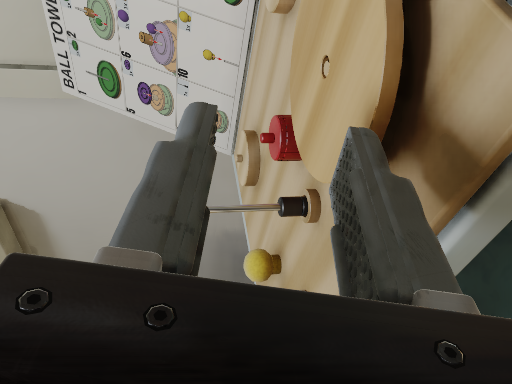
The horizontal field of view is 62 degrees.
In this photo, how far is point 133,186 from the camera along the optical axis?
103.2cm

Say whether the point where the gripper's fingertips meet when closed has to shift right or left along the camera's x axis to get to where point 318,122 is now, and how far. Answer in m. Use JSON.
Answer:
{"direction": "right", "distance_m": 0.026}

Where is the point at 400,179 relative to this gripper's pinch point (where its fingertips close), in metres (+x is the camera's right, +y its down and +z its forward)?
(0.034, 0.012, -0.032)

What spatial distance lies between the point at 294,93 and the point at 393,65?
0.109 metres

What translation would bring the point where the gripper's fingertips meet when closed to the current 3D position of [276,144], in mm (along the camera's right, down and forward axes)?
(8, -20, 158)

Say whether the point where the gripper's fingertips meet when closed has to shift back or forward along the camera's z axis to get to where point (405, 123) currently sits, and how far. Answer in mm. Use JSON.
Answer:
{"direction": "forward", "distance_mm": 34}

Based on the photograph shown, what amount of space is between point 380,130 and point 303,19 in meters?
0.107

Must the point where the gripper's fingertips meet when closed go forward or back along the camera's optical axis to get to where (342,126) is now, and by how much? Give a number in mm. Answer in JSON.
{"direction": "forward", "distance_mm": 46}

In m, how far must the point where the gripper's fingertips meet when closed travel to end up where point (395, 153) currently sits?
0.071

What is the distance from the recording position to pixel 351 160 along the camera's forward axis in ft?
0.445

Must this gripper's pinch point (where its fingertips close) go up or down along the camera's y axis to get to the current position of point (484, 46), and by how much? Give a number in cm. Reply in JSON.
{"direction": "up", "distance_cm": 3.3}

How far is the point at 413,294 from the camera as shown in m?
0.086

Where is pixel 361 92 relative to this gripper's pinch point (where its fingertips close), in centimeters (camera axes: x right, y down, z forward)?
(3.7, -2.7, 2.7)

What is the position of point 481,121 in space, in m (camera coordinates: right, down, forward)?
(0.076, -0.024, 0.143)

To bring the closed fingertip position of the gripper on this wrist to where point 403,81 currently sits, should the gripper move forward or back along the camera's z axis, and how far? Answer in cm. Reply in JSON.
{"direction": "forward", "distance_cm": 3.5}

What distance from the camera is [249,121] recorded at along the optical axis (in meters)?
0.505

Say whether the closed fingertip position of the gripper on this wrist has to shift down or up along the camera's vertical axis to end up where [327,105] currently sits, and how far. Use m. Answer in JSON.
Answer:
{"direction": "up", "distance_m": 0.029}

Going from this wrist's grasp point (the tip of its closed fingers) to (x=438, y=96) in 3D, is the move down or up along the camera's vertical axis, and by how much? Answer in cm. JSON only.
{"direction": "up", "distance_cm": 2.2}

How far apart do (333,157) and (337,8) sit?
71mm

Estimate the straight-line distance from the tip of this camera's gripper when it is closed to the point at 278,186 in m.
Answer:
0.237
